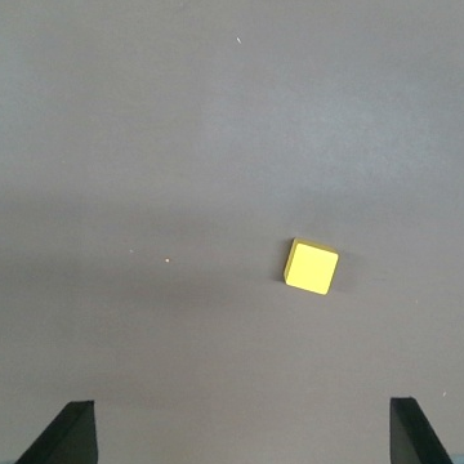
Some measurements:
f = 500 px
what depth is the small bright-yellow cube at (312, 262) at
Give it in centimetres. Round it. 57cm
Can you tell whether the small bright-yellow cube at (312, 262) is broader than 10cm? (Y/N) N
